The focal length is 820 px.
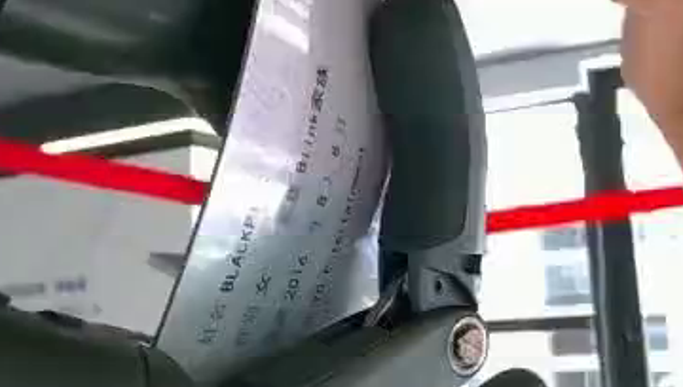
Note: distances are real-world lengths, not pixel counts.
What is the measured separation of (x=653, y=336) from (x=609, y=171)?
0.778 m

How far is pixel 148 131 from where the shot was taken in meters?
3.158

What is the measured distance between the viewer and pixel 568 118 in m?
3.652

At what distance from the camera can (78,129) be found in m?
3.338

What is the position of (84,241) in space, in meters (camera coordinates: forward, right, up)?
(3.138, -0.946, -0.179)

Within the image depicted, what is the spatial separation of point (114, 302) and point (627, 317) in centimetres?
195.0

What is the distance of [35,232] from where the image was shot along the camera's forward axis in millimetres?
3252

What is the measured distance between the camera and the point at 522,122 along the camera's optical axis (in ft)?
12.252

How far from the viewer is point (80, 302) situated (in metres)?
3.126

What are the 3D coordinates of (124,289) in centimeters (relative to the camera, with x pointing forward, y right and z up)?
(303.8, -77.5, -34.5)

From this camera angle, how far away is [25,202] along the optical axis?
3.281 metres

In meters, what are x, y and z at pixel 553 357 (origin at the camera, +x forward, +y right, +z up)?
(3.375, 0.886, -0.685)

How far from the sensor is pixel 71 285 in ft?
10.337

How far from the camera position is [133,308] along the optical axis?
9.889 feet
